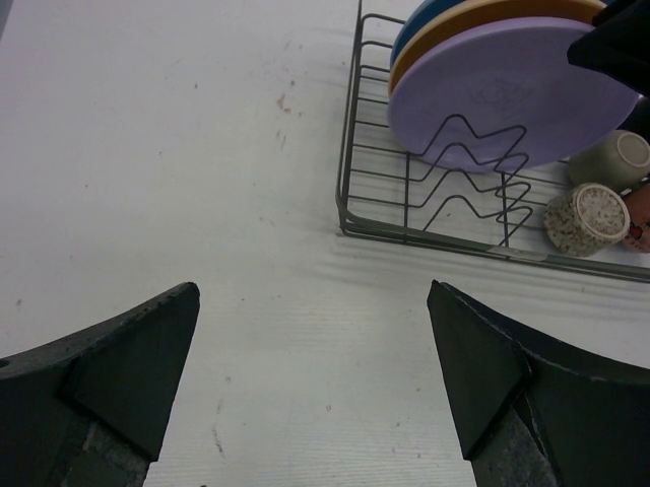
The surface at x=229, y=275 appears at a camera distance of 15 inches.
Going straight from the surface at x=172, y=387 to the surface at x=187, y=423 covers 9 inches.
The direct distance between the surface at x=87, y=228 and the surface at x=166, y=155 works out to 4 inches.
The surface at x=166, y=155 lies at roughly 16 inches from the camera.
The estimated depth of the surface at x=87, y=228 from the camera is 14 inches.
